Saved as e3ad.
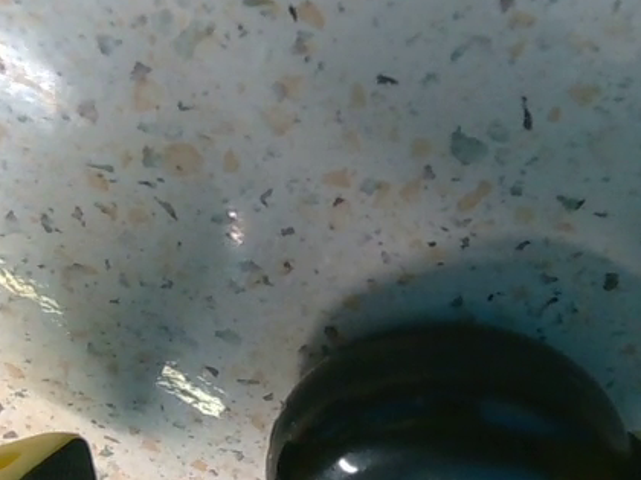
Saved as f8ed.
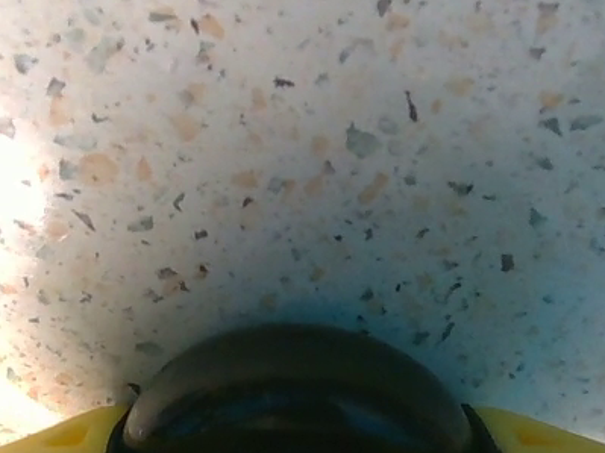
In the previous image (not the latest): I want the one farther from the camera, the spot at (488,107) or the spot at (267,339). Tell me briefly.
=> The spot at (267,339), it's more distant.
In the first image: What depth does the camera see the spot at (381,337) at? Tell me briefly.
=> It's roughly 0.080 metres from the lens.
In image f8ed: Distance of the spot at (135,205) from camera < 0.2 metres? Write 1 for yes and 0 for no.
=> 1
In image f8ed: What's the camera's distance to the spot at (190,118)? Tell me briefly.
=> Estimated at 0.071 metres.
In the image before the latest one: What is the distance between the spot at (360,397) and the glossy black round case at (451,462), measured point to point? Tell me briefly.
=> It comes to 0.013 metres.
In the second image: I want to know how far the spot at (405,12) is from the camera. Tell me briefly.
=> Maybe 0.066 metres.
